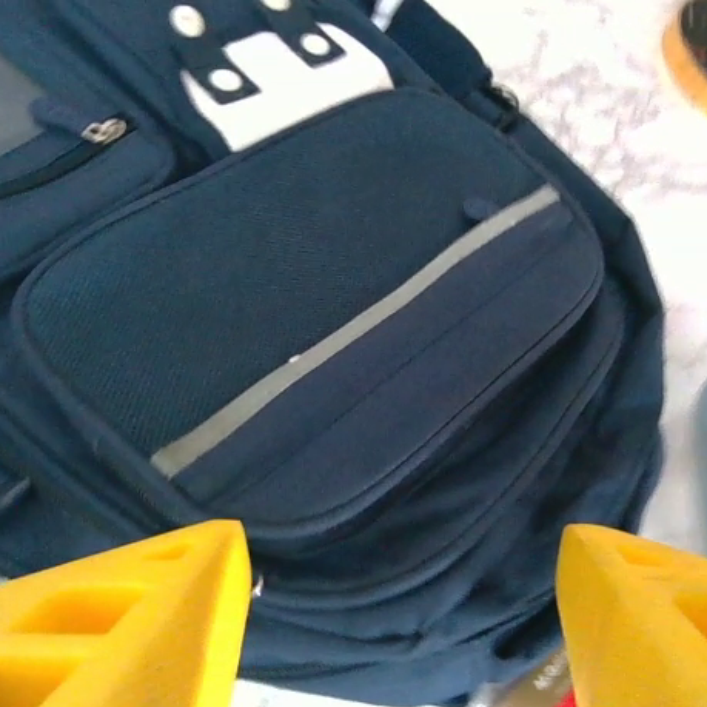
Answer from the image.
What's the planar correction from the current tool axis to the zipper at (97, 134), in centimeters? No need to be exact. Move the gripper 14 centimeters to the left and 3 centimeters up.
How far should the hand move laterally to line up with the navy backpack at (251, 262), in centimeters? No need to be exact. 6 centimeters to the left, approximately.
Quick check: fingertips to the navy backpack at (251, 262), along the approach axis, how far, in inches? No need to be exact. About 6 inches.
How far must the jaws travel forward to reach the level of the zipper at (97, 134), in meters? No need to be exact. Something like 0.22 meters.
